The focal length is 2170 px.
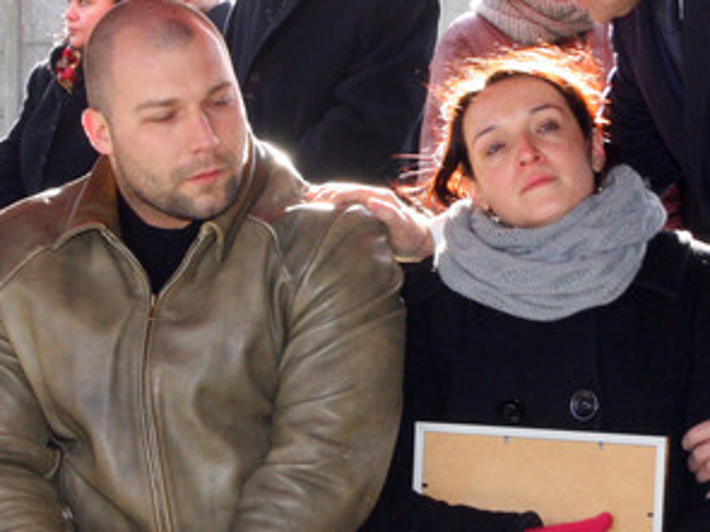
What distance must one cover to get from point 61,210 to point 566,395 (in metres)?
0.91

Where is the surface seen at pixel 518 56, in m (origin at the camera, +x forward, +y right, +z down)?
(3.73, 0.28, -0.36)

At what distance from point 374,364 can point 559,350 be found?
313mm

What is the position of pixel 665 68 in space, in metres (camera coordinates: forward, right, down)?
(3.14, 0.45, -0.29)

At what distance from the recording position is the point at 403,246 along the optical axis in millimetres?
3734

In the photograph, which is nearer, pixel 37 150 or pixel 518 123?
pixel 518 123

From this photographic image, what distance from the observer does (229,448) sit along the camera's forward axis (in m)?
3.57

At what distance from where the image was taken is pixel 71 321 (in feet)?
11.8

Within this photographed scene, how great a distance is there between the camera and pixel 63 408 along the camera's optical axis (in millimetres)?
3606

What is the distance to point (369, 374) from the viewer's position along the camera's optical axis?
3567 mm

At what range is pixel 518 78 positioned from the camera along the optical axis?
3.66m

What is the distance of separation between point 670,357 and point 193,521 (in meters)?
0.83

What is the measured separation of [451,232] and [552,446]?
0.41 metres

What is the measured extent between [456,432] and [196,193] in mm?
586

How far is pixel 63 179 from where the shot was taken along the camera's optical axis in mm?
5990

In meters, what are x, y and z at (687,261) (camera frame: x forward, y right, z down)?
(3.62, 0.56, -0.01)

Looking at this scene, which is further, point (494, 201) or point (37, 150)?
point (37, 150)

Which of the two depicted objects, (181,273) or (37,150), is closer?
(181,273)

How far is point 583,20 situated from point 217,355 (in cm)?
173

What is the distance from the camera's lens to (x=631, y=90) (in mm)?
3626

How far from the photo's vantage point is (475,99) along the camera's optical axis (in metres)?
3.69
